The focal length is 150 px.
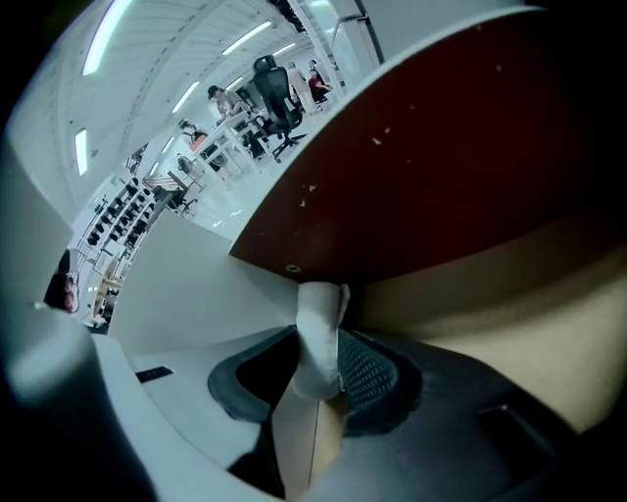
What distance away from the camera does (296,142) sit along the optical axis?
169.8 cm

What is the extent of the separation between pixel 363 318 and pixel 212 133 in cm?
232.8

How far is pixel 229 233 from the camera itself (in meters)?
1.360

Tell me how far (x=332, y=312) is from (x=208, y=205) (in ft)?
9.909

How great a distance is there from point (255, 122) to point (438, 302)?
7.086 ft

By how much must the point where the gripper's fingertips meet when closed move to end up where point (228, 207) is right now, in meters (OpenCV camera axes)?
(-1.109, -0.635, 1.609)

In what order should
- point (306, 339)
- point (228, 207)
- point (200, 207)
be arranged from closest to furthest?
point (306, 339) < point (228, 207) < point (200, 207)

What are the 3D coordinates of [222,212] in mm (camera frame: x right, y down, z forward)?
(-1214, -528, 1734)

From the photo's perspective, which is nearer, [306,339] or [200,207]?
[306,339]

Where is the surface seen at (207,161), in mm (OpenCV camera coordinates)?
(-1601, -1355, 1705)

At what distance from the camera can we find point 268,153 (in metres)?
2.116

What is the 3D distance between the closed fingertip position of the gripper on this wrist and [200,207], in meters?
3.453

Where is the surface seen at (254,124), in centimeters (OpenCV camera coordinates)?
(-71.7, -151.9, 135.0)

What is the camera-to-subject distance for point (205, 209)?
222.6 cm

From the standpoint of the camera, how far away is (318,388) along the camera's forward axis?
0.295ft

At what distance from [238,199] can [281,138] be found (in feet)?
3.478

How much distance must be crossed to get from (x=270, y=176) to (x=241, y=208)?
516mm

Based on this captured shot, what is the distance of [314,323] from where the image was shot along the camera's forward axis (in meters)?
0.101

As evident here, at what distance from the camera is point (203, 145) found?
1.422 metres

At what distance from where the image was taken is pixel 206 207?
2259 millimetres

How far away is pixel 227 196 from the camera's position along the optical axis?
6.408 feet

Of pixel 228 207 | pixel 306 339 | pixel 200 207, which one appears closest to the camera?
pixel 306 339

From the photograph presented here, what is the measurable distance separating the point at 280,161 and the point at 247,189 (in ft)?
1.906

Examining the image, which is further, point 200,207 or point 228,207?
point 200,207
